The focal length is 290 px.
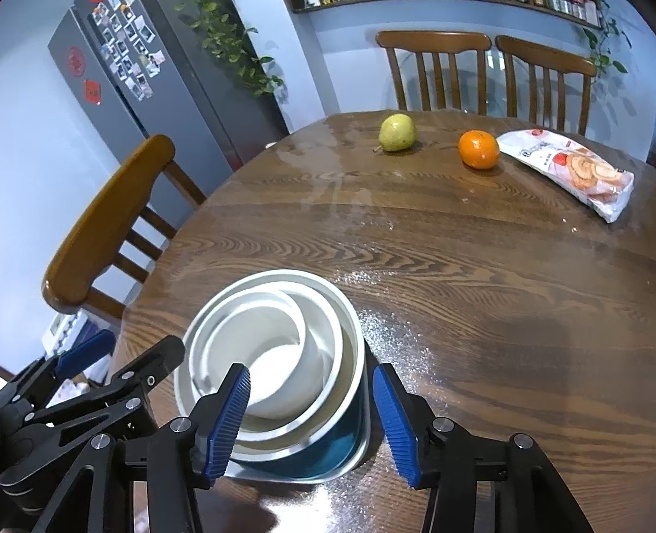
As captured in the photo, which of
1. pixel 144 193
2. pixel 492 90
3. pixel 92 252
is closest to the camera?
pixel 92 252

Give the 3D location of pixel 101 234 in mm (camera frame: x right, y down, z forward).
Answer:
(-387, -68, 380)

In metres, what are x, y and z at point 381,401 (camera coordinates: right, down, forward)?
(0.021, 0.051, 0.099)

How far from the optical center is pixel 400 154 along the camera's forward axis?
418 millimetres

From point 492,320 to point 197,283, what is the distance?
1.121ft

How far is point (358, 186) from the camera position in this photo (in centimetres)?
38.6

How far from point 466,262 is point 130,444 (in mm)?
294

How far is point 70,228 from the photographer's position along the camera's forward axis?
3.687 ft

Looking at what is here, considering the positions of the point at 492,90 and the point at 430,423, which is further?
the point at 492,90

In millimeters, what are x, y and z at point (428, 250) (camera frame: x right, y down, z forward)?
(105, -18, 287)

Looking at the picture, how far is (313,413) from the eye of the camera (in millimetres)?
142

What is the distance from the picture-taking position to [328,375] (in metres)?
0.167

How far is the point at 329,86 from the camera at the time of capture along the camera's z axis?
1247mm

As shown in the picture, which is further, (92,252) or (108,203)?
(108,203)

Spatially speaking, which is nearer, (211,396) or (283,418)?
(211,396)

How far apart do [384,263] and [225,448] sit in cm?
24.2

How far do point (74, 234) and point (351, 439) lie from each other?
19.17 inches

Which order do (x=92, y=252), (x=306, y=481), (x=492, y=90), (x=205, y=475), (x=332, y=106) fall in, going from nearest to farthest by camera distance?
(x=205, y=475) < (x=306, y=481) < (x=92, y=252) < (x=492, y=90) < (x=332, y=106)

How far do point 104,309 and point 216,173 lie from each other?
100.5 cm

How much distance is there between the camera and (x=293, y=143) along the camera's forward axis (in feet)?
1.764

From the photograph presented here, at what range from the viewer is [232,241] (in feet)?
1.249

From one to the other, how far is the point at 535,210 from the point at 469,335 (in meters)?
0.201

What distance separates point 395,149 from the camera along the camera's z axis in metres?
0.415
